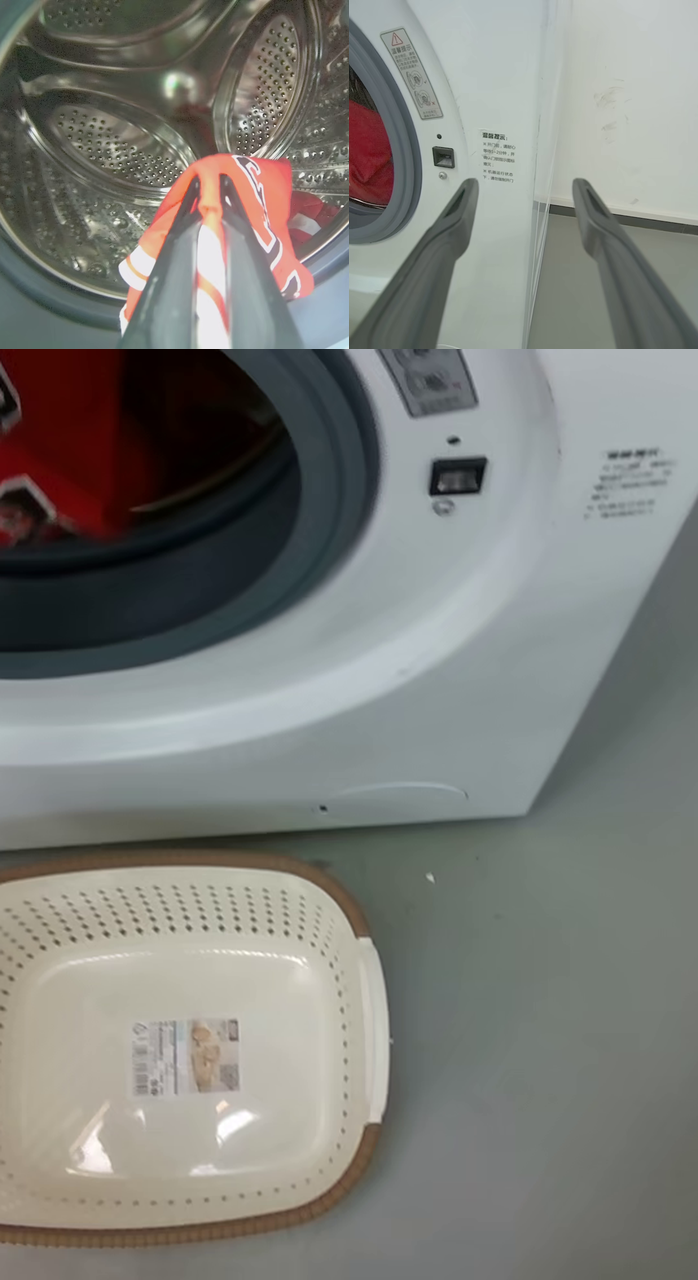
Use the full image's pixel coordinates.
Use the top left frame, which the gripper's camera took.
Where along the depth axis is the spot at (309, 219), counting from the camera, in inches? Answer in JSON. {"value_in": 13.2}
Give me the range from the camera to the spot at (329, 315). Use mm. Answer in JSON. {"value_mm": 215}
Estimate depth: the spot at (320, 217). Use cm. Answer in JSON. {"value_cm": 32.5}
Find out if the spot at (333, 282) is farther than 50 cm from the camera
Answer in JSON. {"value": false}
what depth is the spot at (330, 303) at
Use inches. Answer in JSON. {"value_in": 8.7}
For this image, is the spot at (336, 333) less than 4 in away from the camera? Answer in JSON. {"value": false}
